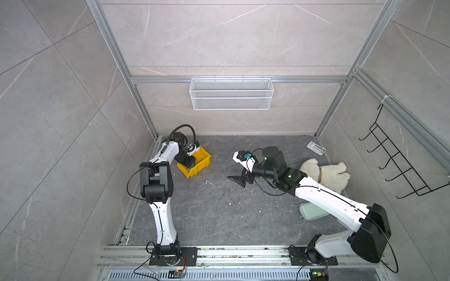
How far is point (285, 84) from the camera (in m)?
0.98
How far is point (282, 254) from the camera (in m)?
0.76
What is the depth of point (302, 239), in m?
0.80
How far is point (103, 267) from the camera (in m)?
0.73
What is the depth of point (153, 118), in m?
1.16
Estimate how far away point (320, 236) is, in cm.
67.3
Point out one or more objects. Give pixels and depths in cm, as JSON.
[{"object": "white wire mesh basket", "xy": [206, 95], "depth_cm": 102.9}]
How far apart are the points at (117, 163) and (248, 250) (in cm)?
76.9
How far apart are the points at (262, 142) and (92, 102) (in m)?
0.95
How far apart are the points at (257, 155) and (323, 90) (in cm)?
54.7
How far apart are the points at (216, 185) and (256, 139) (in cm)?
44.3
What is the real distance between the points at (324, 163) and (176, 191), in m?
0.93
